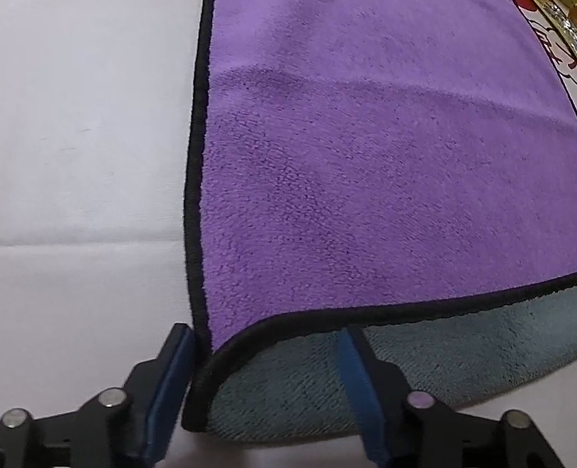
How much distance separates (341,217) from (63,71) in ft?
0.558

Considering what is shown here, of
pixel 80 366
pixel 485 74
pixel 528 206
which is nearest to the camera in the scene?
pixel 80 366

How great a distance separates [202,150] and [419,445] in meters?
0.132

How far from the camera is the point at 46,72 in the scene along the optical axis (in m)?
0.147

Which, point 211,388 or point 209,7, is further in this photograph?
point 209,7

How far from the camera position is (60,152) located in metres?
0.137

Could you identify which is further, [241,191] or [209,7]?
[209,7]

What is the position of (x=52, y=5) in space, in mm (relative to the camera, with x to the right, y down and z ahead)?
(-163, -167, 162)

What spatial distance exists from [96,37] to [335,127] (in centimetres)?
14.9

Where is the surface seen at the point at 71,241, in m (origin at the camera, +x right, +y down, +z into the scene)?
(-0.093, 0.002, 0.128)

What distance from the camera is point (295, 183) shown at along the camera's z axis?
14.3cm

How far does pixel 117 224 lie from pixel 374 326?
112 mm

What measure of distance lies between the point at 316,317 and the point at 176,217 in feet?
0.227

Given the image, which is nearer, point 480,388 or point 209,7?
point 480,388

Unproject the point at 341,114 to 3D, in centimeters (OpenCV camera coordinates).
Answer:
(2.6, -5.7, 15.6)

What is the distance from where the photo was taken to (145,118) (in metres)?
0.147

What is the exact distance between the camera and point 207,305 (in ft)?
0.410

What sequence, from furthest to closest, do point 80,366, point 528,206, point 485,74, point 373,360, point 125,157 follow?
point 485,74 > point 528,206 > point 125,157 > point 80,366 > point 373,360

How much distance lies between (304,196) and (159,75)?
98 millimetres

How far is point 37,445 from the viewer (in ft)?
0.178

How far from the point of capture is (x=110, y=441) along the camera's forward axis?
0.057 m

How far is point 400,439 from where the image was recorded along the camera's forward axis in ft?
0.219

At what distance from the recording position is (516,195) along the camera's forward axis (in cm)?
16.3
